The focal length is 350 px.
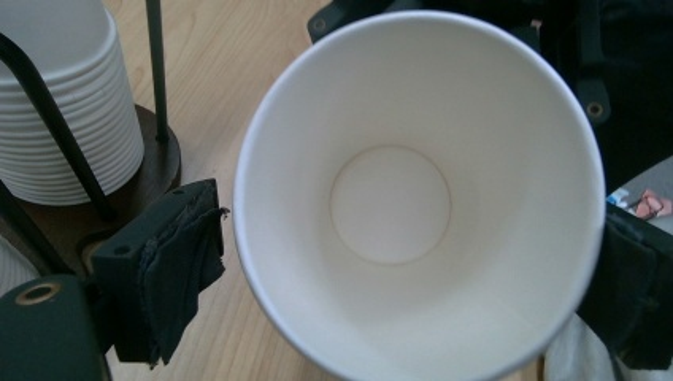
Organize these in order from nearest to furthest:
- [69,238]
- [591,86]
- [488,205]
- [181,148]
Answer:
1. [488,205]
2. [591,86]
3. [69,238]
4. [181,148]

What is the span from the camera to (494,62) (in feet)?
0.249

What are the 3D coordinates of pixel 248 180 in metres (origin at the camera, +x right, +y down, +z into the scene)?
(-0.020, -0.002, 0.078)

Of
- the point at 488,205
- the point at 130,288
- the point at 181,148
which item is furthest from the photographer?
the point at 181,148

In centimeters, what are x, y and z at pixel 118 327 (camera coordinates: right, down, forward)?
(-4.1, 2.6, 6.4)

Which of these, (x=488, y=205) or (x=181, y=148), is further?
(x=181, y=148)

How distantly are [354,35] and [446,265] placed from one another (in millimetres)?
74

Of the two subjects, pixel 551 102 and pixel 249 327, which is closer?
pixel 551 102

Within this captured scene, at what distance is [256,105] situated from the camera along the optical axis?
291 mm

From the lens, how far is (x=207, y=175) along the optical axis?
0.240 metres

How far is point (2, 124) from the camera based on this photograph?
0.141 m

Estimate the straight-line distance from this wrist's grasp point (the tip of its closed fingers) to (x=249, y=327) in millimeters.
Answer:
120

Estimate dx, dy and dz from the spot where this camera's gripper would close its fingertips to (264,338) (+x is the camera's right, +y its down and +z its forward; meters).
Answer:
(-0.050, 0.075, 0.077)

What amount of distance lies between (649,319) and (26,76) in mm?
179

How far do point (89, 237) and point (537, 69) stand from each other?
217mm

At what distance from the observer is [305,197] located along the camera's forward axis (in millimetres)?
106

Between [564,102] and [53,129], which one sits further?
[53,129]

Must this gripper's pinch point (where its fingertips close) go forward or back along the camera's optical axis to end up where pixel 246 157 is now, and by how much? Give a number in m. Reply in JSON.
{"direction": "back", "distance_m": 0.037}

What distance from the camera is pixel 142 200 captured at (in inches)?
8.06

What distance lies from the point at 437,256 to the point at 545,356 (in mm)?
179

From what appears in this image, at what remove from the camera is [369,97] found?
99 millimetres

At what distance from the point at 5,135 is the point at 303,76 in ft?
0.489

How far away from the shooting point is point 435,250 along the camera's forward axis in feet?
0.394

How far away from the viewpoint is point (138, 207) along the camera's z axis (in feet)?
0.663

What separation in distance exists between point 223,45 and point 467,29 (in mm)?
307

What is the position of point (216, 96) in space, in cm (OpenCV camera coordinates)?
(-9.9, -7.8, 28.4)

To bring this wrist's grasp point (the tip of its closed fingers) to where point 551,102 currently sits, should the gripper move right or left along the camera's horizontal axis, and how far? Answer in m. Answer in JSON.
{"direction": "right", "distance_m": 0.033}
